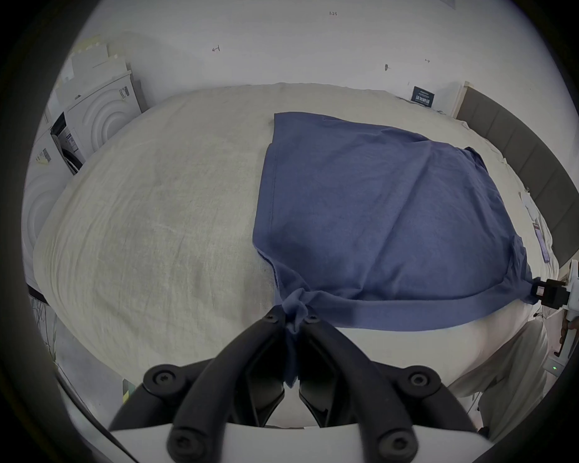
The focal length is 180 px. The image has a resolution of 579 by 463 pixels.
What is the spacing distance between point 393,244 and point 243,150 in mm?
279

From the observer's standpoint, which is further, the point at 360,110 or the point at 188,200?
the point at 360,110

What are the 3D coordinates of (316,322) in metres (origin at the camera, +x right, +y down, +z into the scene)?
(0.014, 0.048, 0.085)

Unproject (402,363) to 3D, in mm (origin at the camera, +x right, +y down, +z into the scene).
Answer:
(112, 133, 120)

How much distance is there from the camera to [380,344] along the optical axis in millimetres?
135

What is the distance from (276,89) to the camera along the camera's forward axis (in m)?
0.60

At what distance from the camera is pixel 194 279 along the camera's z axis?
0.17 meters

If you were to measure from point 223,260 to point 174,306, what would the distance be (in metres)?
0.07

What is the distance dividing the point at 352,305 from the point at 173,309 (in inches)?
6.82

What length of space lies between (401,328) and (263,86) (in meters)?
0.99

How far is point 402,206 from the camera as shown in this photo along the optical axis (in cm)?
22.1

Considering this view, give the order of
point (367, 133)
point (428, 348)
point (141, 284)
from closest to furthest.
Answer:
point (428, 348) < point (141, 284) < point (367, 133)

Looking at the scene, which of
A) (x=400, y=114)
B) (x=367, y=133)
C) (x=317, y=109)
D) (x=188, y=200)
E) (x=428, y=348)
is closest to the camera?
(x=428, y=348)

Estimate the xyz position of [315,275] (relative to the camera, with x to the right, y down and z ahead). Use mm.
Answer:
(24, 42, 164)

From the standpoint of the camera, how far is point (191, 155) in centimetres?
29.1

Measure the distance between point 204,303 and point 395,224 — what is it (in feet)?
0.78

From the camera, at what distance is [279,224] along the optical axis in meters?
0.20

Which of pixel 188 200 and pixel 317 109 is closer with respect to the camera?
pixel 188 200

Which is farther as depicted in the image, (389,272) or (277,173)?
(277,173)

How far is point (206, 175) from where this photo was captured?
0.26 meters

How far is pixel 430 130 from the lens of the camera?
408mm

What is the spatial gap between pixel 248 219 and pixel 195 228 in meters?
0.07

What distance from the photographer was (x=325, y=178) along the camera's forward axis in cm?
24.7
